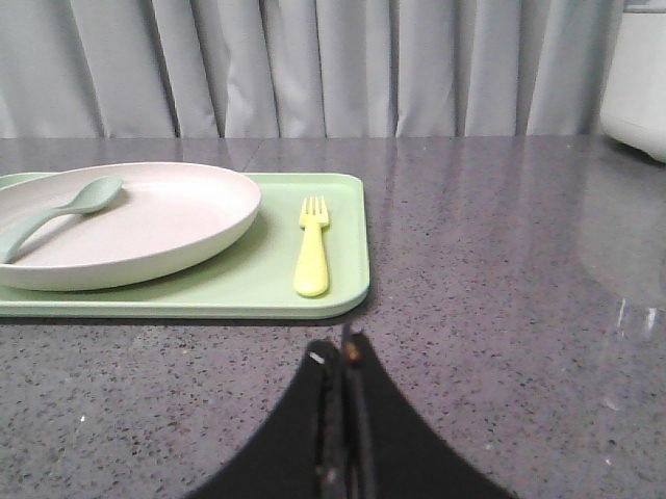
- whether the surface at <237, 131> is farther from the viewer than the tray at <260, 295>
- Yes
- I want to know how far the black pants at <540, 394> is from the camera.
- No black pants in this image
- Locate a plate and estimate the distance from the camera (cm).
- <156, 224>, 44.0 cm
- Locate a white appliance and estimate the distance from the camera (cm).
- <637, 83>, 56.7 cm
- I want to know how far the surface at <630, 134> is from the surface at <352, 285>.
- Approximately 43.9 cm
- Do you think the surface at <608, 53> or the surface at <441, 442> is closer to the camera?
- The surface at <441, 442>
